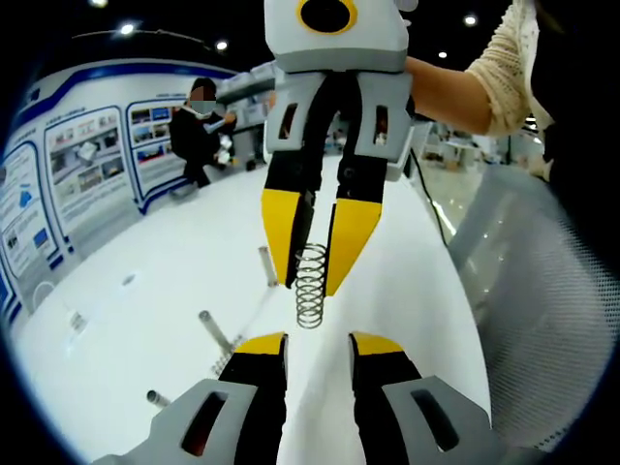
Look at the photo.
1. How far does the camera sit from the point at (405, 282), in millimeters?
about 241 mm
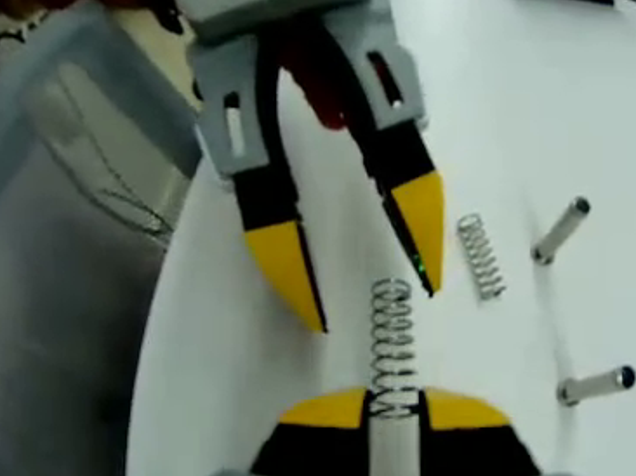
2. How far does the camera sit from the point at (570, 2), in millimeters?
about 373 mm
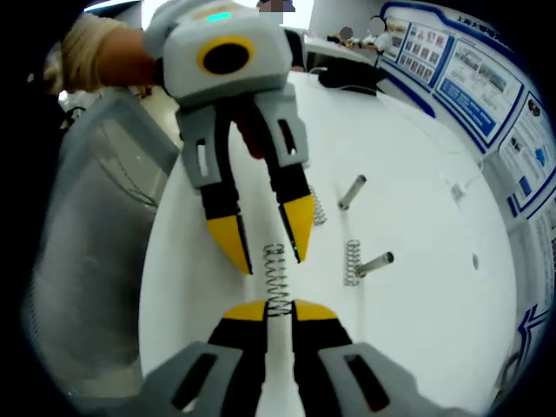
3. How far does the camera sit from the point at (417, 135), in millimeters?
about 400 mm
